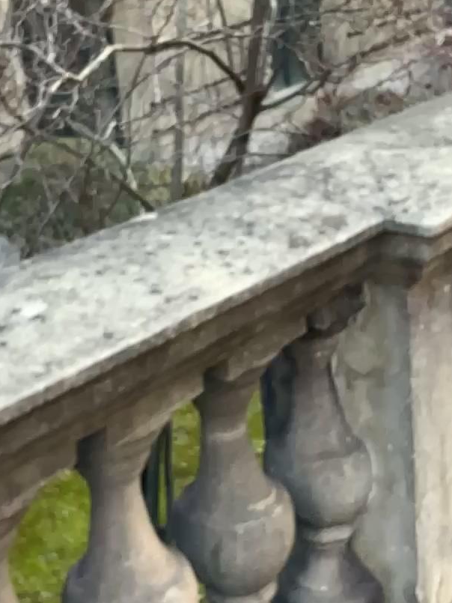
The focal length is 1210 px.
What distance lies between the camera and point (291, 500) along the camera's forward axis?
6.88ft

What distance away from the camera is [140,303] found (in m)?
1.48

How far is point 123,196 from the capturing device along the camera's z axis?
2.45 m

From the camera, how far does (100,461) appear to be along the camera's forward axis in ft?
5.35

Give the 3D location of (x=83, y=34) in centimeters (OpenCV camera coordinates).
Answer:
(-26, -49, 222)

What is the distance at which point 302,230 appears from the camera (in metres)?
1.70

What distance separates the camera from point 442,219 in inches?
72.7

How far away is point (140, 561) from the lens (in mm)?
1708

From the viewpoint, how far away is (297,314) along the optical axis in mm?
1801

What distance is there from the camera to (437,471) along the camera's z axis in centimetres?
216
